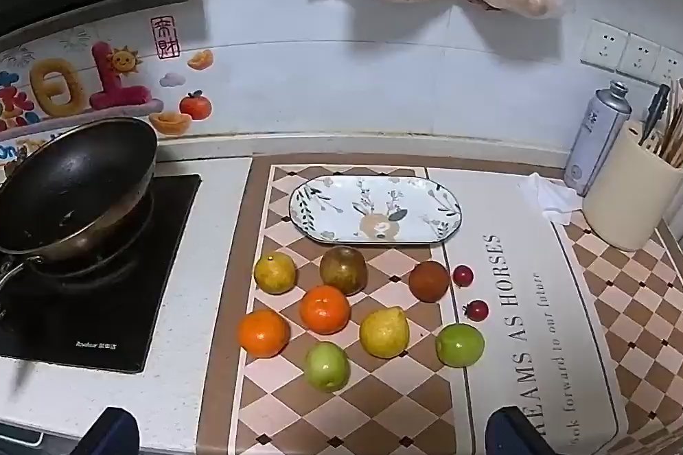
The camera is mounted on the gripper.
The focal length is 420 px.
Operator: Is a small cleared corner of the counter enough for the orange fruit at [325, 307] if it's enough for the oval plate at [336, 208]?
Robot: yes
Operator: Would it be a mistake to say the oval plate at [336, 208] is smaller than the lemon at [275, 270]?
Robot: yes
